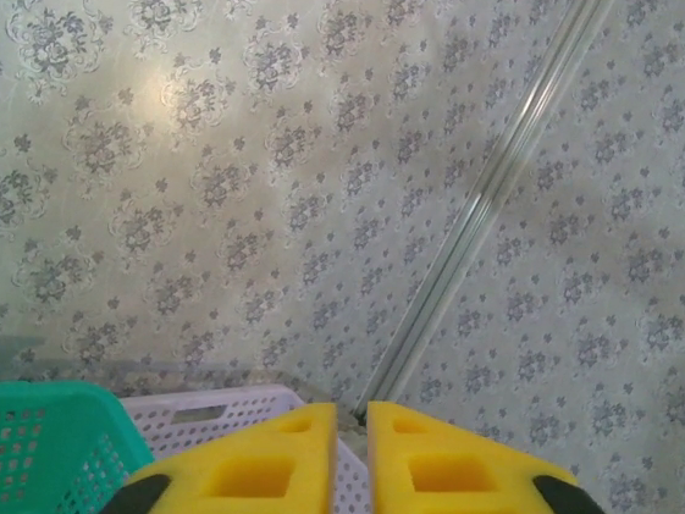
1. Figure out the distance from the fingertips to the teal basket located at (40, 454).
40.3 centimeters
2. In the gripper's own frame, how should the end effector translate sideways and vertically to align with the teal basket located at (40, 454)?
24.9 centimeters to the left, 24.4 centimeters down
